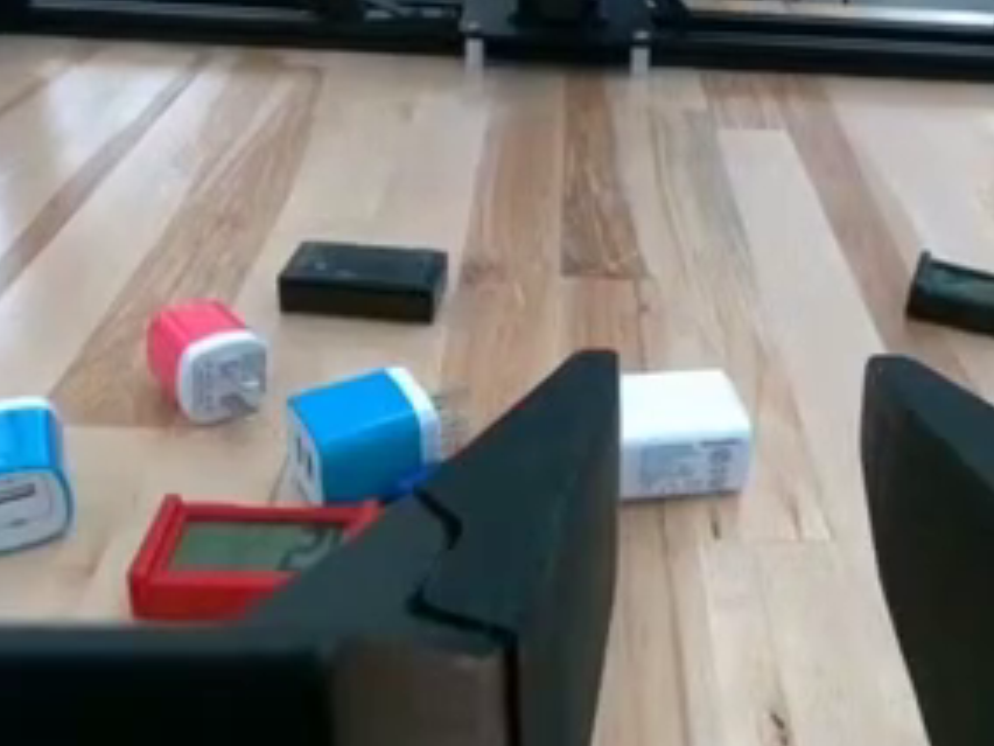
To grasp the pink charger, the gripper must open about 0.037 m.
